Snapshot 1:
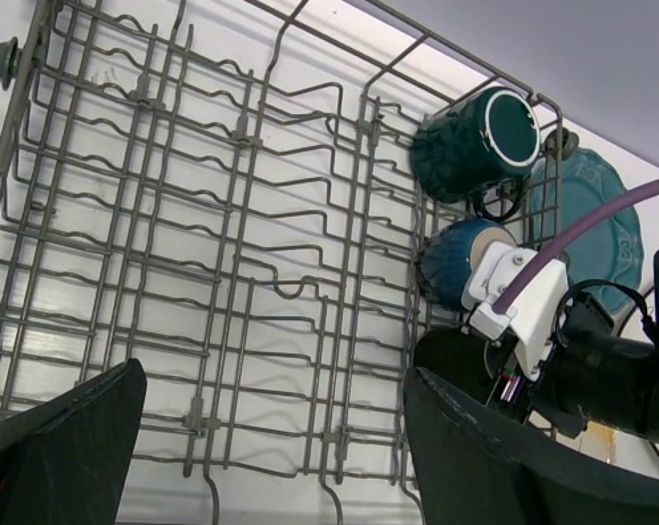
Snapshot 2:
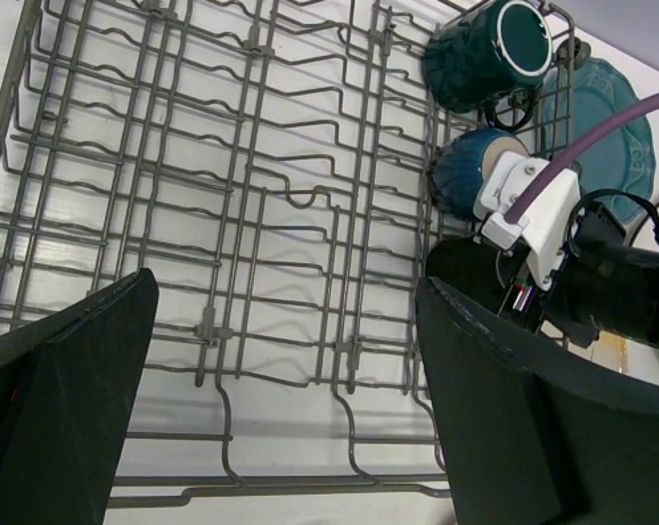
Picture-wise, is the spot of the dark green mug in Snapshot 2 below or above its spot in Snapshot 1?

above

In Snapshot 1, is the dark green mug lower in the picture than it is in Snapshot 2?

yes

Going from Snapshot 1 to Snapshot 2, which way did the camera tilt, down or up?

down

